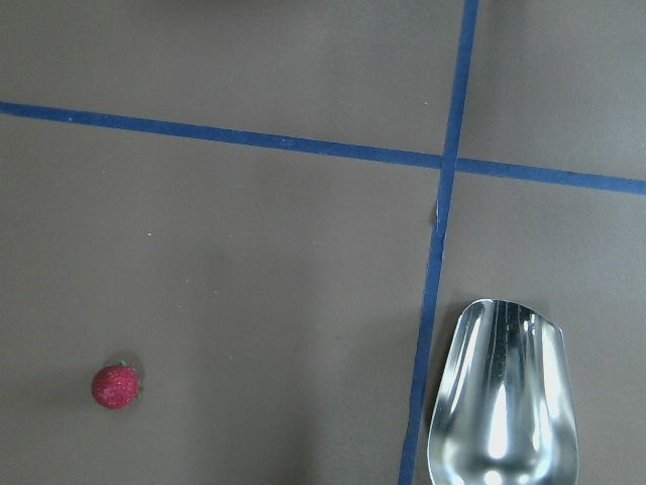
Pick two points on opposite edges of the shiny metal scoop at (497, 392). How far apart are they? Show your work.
Actual size ≈ 9.2 cm
Edge pixels: (438, 392), (570, 392)
Size in pixels = 570 - 438 = 132 px
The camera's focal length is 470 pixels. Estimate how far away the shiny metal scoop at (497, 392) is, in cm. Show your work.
Depth = focal length × actual size / size in pixels = 470 × 9.2 / 132 = 32.8 cm
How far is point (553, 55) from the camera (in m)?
0.338
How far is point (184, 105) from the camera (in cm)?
34.9
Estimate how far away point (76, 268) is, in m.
0.353
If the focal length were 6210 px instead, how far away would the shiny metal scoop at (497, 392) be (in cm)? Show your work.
Depth = focal length × actual size / size in pixels = 6210 × 9.2 / 132 = 432.8 cm
